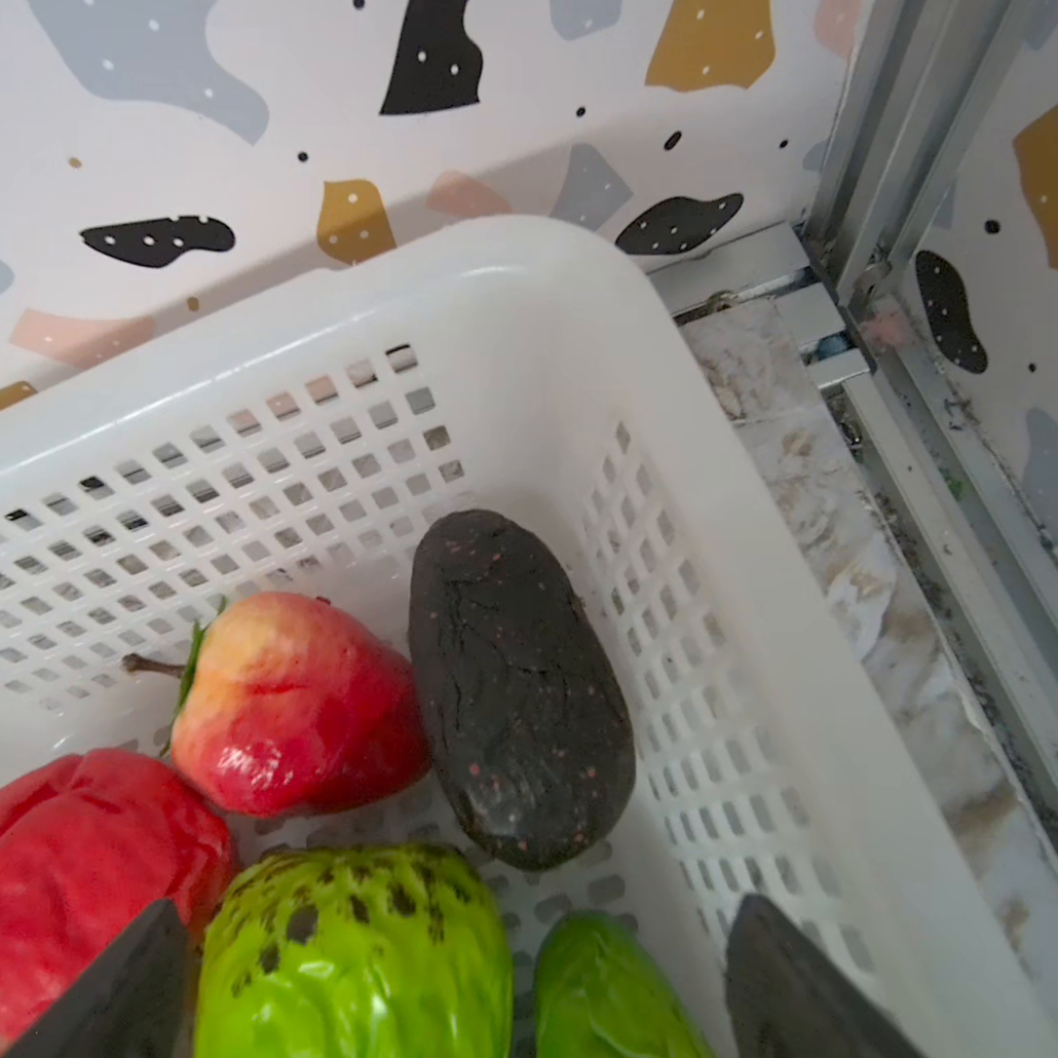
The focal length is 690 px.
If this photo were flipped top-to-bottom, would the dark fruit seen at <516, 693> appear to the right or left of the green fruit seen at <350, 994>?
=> right
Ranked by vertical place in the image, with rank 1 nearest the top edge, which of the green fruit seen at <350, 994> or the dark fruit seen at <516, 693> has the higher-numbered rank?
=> the green fruit
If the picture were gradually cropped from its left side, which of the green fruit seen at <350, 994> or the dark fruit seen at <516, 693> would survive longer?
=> the dark fruit
